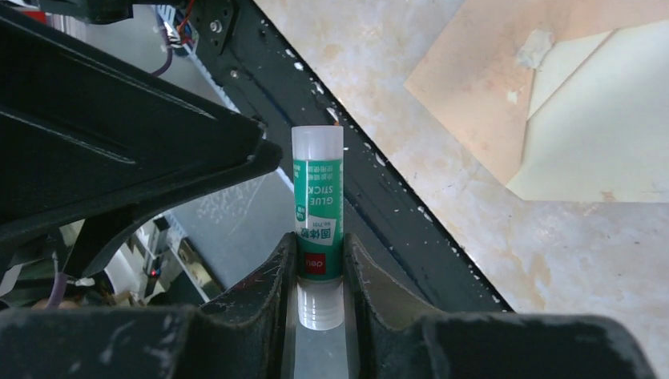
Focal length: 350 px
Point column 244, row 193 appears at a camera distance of 49.1 cm.
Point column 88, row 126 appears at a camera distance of 9.5 cm.
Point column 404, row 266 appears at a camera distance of 34.8 cm.
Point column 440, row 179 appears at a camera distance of 29.3 cm.
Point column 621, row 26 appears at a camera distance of 18.9 cm.
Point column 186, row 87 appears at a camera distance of 48.7 cm.
